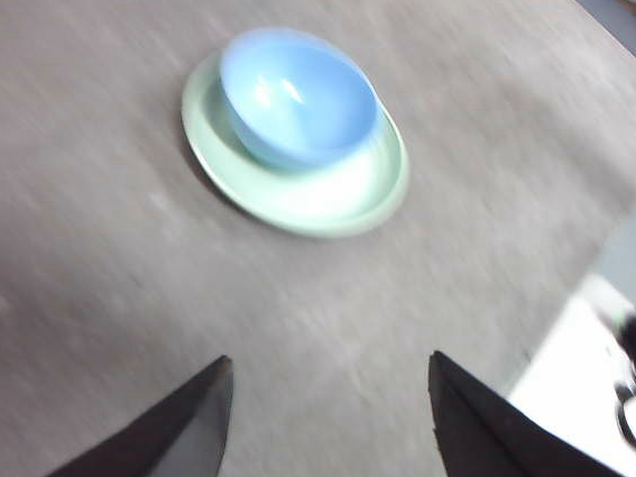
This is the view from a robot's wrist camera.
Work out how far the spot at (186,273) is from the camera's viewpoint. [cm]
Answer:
roughly 37.0 cm
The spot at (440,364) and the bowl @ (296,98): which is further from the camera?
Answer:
the bowl @ (296,98)
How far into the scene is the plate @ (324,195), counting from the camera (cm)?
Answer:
roughly 44.8 cm
